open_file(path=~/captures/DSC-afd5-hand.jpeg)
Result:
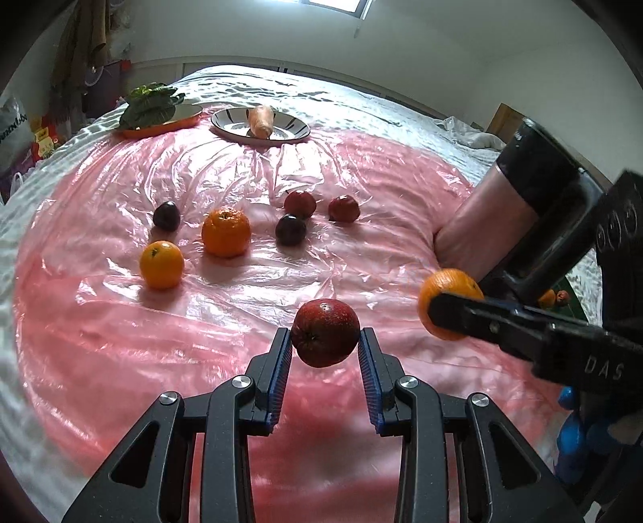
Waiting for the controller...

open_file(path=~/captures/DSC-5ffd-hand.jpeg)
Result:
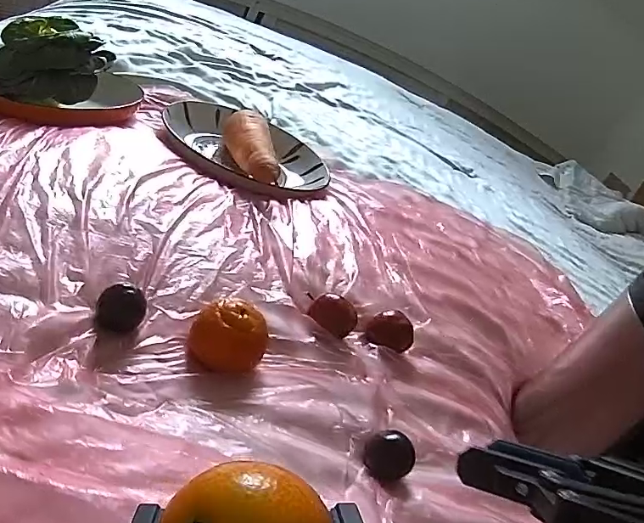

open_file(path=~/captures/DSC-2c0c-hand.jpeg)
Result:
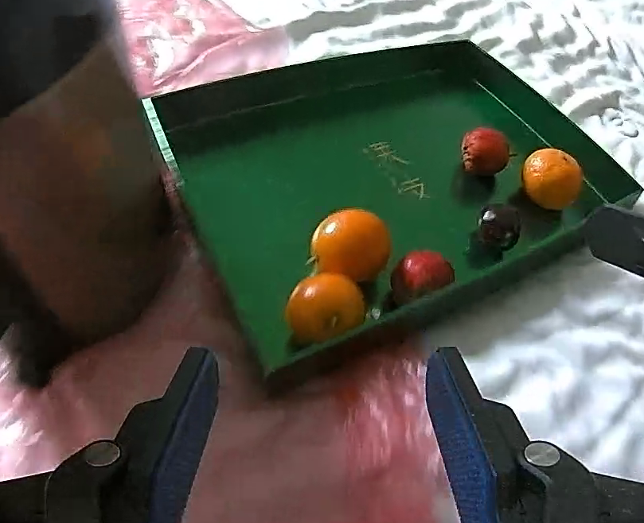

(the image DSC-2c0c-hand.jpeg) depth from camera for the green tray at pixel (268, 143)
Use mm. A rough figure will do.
roughly 340mm
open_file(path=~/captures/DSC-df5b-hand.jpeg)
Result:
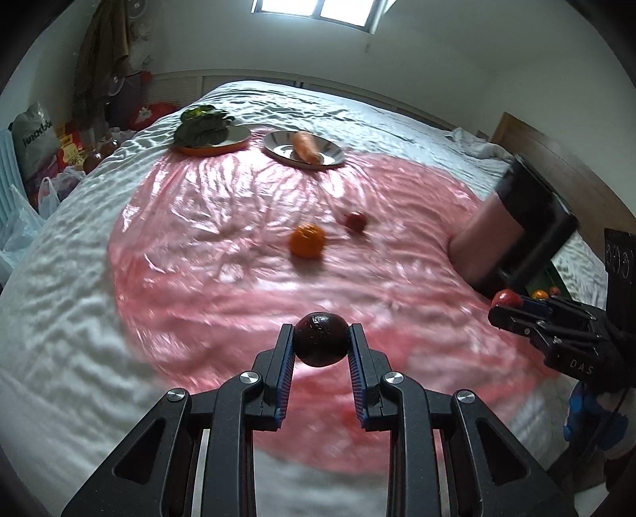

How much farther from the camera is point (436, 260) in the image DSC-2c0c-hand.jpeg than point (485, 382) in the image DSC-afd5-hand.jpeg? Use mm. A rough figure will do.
86mm
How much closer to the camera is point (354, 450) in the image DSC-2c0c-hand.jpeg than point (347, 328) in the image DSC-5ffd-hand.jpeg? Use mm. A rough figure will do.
164mm
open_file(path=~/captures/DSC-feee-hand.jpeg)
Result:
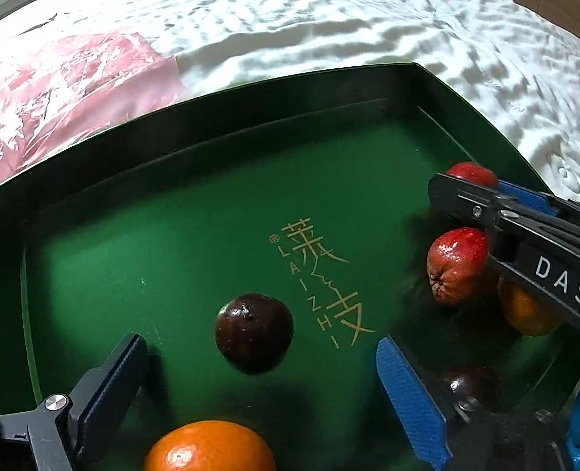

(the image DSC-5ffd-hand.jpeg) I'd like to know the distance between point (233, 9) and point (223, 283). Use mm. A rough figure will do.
roughly 1849mm
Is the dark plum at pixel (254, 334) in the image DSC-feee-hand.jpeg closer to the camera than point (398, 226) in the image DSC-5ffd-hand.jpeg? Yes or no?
yes
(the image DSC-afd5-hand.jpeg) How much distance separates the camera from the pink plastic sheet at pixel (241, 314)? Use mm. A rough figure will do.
roughly 162mm
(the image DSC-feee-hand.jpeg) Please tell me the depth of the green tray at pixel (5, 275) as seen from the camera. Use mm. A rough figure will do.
roughly 104mm
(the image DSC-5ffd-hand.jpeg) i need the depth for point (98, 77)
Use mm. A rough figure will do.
roughly 536mm
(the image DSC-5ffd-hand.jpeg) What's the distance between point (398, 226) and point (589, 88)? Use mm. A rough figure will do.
roughly 2071mm
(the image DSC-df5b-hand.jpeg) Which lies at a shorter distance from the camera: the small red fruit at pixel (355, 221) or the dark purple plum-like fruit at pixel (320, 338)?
the dark purple plum-like fruit
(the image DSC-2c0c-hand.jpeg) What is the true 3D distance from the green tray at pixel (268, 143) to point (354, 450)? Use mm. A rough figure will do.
roughly 227mm
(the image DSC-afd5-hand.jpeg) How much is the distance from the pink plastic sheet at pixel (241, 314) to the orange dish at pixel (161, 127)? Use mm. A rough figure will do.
roughly 377mm
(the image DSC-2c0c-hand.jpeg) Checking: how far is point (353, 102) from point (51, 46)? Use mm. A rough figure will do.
roughly 281mm
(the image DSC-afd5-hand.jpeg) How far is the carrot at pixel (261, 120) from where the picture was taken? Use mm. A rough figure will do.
roughly 339mm
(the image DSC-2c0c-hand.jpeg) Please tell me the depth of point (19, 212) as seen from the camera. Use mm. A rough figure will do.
roughly 161mm
